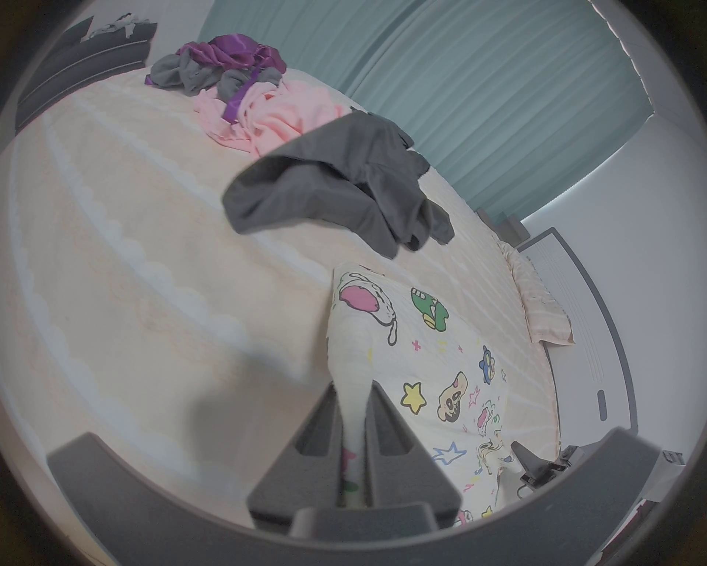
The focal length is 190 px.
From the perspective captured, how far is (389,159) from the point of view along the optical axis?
245 mm

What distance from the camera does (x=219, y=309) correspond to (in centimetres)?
10.1

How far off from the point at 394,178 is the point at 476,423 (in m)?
0.29

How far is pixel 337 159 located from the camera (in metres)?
0.16

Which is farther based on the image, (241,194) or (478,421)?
(478,421)

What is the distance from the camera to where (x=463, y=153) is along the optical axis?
1.12 m

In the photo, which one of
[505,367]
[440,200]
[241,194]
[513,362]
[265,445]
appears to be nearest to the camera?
[265,445]

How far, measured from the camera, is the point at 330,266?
170mm

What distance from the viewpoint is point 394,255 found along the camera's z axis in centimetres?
23.1

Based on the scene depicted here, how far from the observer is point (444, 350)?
0.14 meters

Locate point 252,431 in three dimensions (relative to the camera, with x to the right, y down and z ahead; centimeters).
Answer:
(-5.4, 8.0, 8.0)

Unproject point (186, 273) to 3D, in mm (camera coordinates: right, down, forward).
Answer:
(-104, -6, 96)

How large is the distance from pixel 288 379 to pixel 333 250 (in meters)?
0.12

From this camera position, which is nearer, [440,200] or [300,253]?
[300,253]

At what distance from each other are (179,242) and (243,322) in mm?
72

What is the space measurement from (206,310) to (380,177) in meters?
0.22

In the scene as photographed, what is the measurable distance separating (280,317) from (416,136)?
155.2cm

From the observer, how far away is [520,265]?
87.4 centimetres

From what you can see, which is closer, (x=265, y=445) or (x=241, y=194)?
(x=265, y=445)

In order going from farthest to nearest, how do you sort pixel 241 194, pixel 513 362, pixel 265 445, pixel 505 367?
pixel 513 362, pixel 505 367, pixel 241 194, pixel 265 445

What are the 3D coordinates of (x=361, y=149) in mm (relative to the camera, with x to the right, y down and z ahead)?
(11, -163, 202)

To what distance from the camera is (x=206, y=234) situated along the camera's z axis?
0.375 ft

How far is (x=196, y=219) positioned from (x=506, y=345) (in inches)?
22.63
